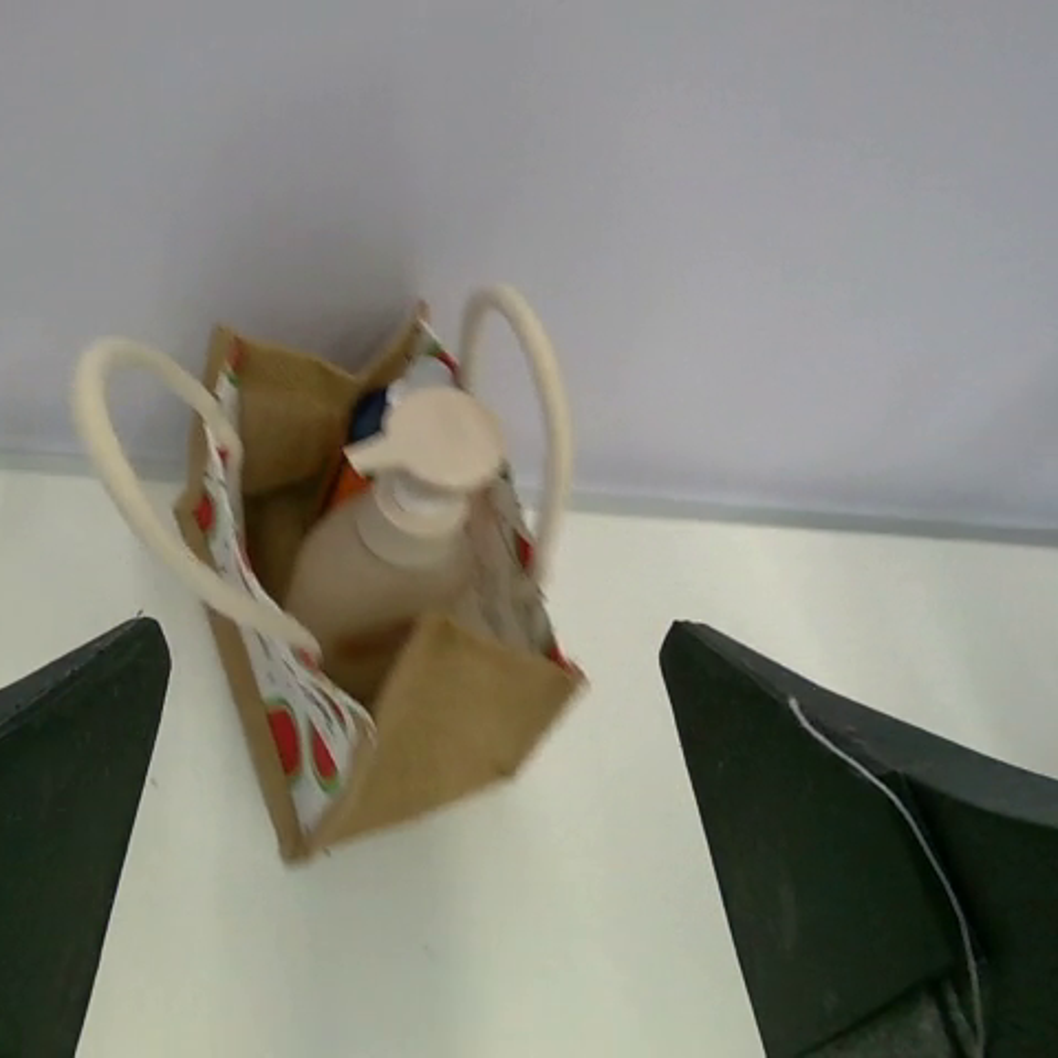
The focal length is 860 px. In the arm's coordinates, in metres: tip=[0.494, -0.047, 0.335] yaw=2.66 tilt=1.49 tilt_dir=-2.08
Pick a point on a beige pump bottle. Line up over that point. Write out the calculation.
Beige pump bottle: pixel (384, 552)
Spot straight below the gripper: (241, 958)
Offset right in the picture ≈ 0.029 m
Offset up in the picture ≈ 0.137 m
Picture right, in the arm's axes = (cos(yaw), sin(yaw)) = (cos(2.66), sin(2.66)) = (-0.886, 0.463)
Picture up, in the arm's axes = (-sin(yaw), cos(yaw)) = (-0.463, -0.886)
Move = offset right × picture right + offset up × picture up = 0.029 × (-0.886, 0.463) + 0.137 × (-0.463, -0.886) = (-0.089, -0.108) m
Target = tip + move = (0.494, -0.047) + (-0.089, -0.108) = (0.405, -0.155) m
Distance to move = √((-0.089)² + (-0.108)²) = 0.140 m
Lined up before moving (within 0.02 m)? 0.140 ≥ 0.02, so no
